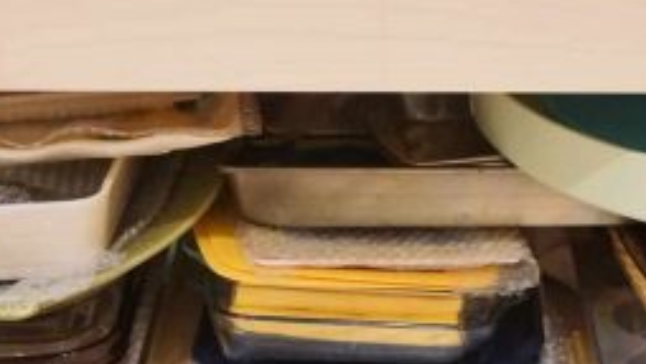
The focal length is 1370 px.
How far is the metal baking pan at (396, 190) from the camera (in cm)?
83.2
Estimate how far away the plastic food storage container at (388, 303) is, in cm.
82.5
